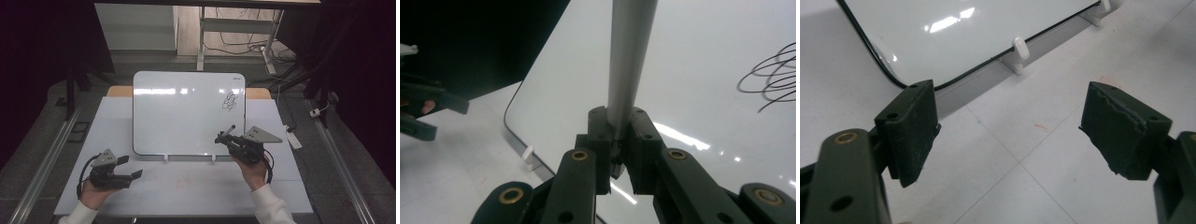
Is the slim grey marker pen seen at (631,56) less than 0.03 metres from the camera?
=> No
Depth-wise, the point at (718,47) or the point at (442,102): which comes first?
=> It looks like the point at (718,47) is nearer.
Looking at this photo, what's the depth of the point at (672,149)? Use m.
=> Roughly 0.075 metres from the viewpoint.
